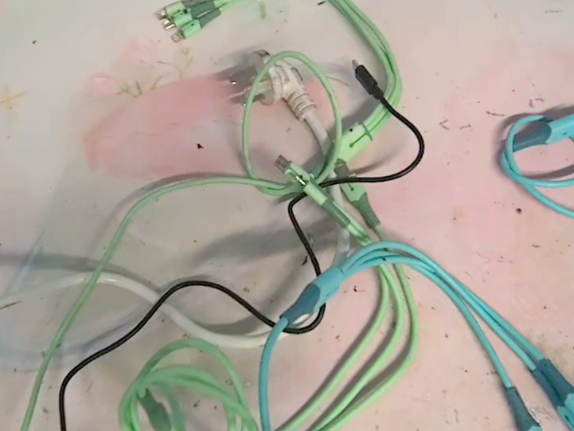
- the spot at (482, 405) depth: 29.4 cm
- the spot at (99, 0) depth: 39.0 cm
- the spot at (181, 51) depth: 37.2 cm
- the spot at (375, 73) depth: 36.2 cm
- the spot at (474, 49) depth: 36.7 cm
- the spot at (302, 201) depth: 33.2 cm
